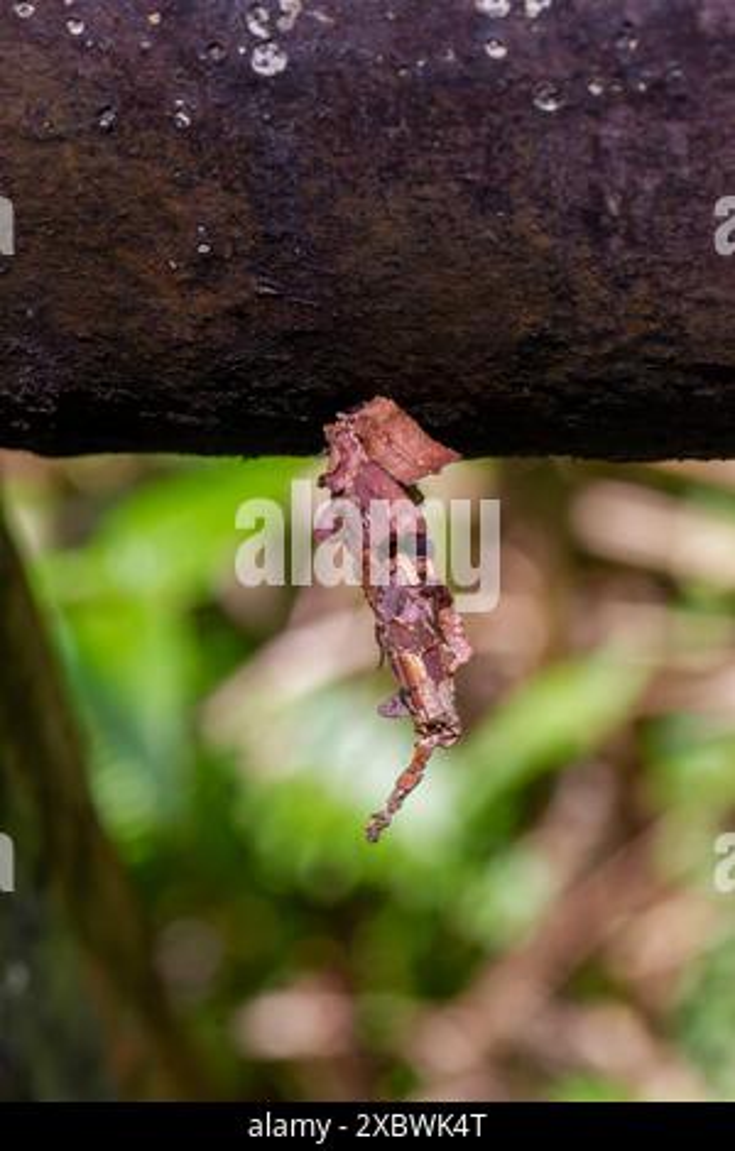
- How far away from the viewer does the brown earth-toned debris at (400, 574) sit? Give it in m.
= 0.268
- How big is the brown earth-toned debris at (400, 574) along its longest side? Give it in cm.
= 3.9
